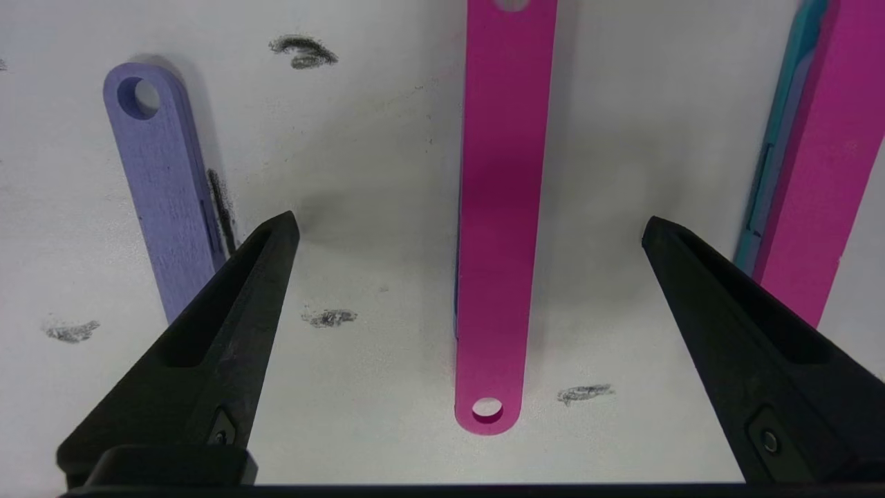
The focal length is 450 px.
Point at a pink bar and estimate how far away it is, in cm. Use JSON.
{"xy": [501, 207], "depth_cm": 11.4}
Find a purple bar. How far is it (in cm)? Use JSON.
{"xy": [166, 194], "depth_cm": 11.9}
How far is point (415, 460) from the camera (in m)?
0.16
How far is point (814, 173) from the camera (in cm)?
11.1
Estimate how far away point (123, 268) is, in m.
0.13
